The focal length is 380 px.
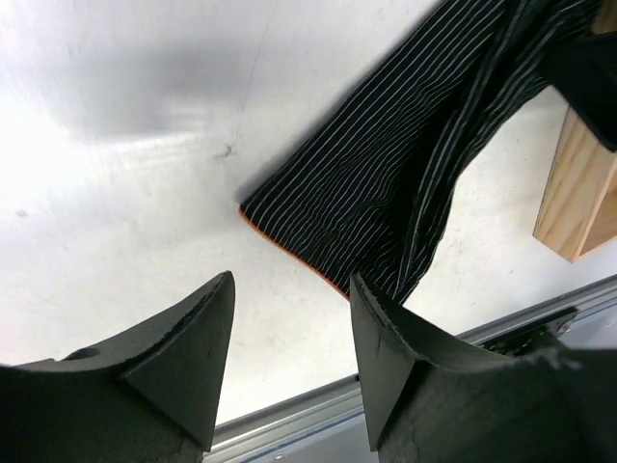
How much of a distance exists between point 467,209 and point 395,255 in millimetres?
98

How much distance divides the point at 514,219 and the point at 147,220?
0.342 m

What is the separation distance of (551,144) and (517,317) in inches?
11.53

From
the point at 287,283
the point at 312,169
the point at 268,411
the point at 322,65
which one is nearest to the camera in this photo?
the point at 322,65

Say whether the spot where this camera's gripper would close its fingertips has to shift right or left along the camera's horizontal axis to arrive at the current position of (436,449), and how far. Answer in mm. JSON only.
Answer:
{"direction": "right", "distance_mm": 26}

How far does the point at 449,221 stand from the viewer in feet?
1.103

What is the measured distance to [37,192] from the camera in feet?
0.600

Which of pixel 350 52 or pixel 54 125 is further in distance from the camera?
pixel 350 52

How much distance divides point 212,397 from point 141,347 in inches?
1.84

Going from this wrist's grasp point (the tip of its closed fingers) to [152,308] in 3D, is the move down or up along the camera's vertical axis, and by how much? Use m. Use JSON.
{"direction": "down", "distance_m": 0.032}

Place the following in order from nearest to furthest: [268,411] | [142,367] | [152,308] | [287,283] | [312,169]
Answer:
[142,367] < [312,169] < [152,308] < [287,283] < [268,411]

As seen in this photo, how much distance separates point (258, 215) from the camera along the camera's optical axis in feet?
0.773

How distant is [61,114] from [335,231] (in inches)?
6.66

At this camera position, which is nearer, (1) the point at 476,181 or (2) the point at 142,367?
(2) the point at 142,367

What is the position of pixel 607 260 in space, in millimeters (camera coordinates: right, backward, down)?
(448, -557, 37)

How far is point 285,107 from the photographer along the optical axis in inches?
8.30

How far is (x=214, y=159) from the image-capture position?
0.695 feet

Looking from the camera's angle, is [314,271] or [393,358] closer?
[393,358]

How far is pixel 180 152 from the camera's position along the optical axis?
201mm

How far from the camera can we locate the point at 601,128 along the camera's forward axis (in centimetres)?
20.7

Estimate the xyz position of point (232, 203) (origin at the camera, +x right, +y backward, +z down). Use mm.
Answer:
(-45, -233, -20)

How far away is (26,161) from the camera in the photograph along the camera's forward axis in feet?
0.569

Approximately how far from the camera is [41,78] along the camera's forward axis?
0.519 ft

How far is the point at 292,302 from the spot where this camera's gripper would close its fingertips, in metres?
0.166

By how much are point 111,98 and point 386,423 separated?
175 mm

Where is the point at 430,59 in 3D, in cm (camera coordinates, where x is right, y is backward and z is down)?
(7.2, -22.0, -10.3)

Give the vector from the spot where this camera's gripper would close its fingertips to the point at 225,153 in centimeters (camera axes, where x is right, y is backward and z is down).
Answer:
(-4.1, -6.3, -6.3)
